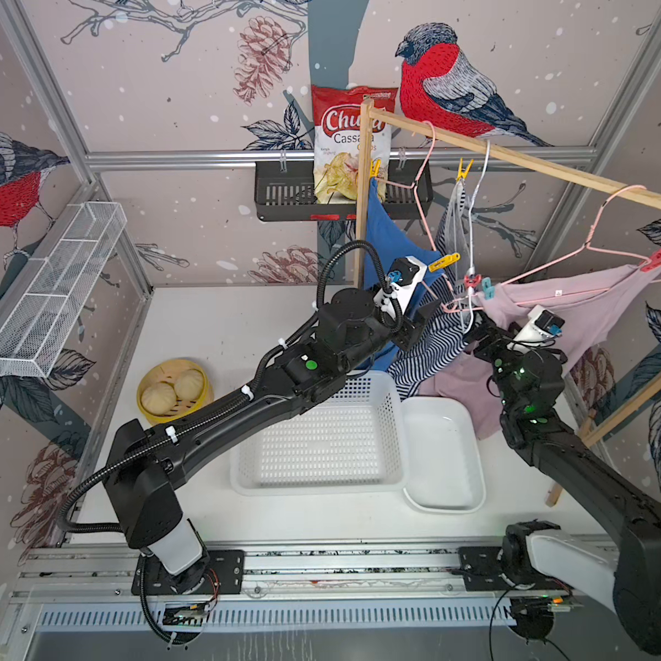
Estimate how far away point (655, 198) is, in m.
0.51
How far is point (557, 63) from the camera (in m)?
0.82
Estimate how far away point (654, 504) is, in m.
0.46
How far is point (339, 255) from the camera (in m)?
0.47
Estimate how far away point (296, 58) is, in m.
0.83
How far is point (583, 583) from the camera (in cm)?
53.0
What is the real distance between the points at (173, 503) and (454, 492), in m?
0.63
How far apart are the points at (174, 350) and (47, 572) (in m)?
0.53
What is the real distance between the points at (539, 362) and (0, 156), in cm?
99.2
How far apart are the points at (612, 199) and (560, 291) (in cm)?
21.0
